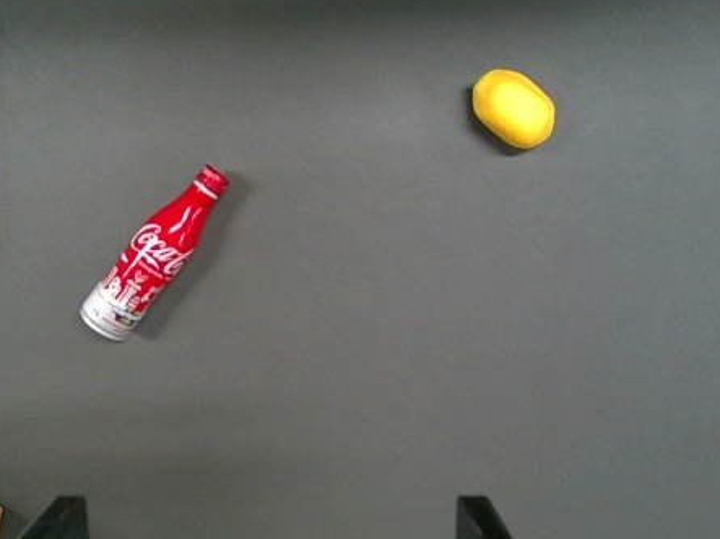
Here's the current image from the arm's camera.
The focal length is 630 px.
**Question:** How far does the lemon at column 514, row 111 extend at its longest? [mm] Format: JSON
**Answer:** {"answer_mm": 86}

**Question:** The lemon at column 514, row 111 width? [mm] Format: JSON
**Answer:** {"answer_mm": 59}

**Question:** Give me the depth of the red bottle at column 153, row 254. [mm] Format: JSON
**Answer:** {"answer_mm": 578}

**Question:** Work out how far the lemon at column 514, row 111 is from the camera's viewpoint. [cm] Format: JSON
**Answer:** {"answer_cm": 55.9}

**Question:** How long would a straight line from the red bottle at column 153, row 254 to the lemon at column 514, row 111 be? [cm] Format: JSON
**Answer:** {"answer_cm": 35.1}

